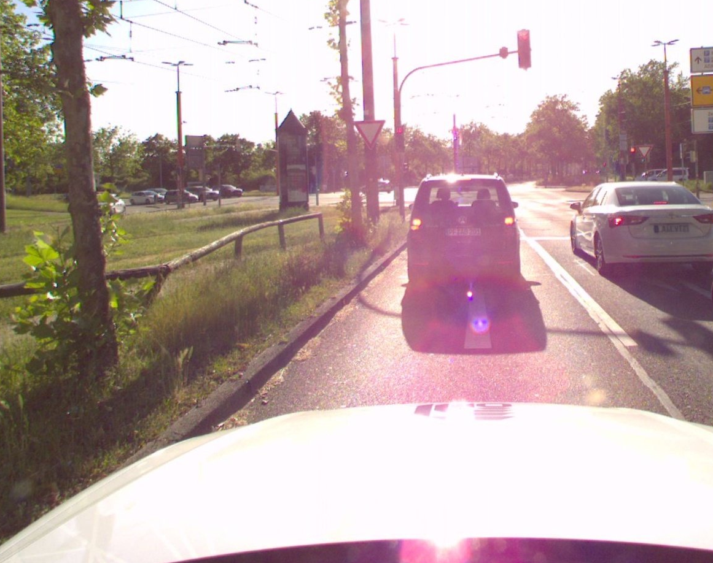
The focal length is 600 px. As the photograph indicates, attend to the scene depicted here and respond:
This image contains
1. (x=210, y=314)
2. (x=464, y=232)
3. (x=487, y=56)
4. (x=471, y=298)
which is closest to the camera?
(x=210, y=314)

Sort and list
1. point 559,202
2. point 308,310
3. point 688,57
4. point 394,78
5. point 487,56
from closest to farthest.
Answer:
1. point 308,310
2. point 487,56
3. point 688,57
4. point 559,202
5. point 394,78

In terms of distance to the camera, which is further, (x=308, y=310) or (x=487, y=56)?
(x=487, y=56)

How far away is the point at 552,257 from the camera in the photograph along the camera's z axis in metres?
11.0

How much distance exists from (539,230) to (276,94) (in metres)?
62.0

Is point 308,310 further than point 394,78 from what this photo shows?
No

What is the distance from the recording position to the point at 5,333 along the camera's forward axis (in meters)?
4.99

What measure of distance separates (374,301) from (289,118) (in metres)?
24.5

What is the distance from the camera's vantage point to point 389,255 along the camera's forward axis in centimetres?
1128

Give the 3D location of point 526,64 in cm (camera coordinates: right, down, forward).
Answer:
(497, -617, 1614)

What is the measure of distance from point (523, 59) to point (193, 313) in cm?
1369

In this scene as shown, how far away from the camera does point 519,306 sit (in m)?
7.03

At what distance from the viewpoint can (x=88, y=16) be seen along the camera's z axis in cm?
441

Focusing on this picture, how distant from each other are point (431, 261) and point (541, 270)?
87.2 inches

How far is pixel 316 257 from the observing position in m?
9.28

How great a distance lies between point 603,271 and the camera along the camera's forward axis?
29.5ft

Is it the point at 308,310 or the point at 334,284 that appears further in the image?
the point at 334,284

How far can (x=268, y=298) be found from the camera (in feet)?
24.0

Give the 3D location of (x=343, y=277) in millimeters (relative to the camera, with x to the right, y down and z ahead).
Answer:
(-127, -71, 8677)

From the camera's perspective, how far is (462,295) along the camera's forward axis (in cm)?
795

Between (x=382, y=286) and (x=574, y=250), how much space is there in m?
4.98

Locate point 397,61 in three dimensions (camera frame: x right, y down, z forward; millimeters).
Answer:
(2833, -14712, 38994)

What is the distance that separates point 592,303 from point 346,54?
827 cm
